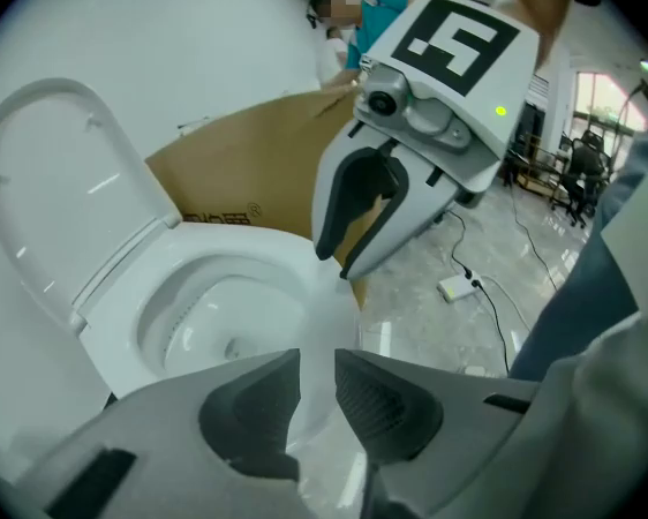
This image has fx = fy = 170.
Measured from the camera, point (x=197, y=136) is 26.8 centimeters away.
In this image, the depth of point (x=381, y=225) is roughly 10.2 centimeters.
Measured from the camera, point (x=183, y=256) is 29.5 centimeters away.
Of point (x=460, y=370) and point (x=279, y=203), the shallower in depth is point (x=279, y=203).
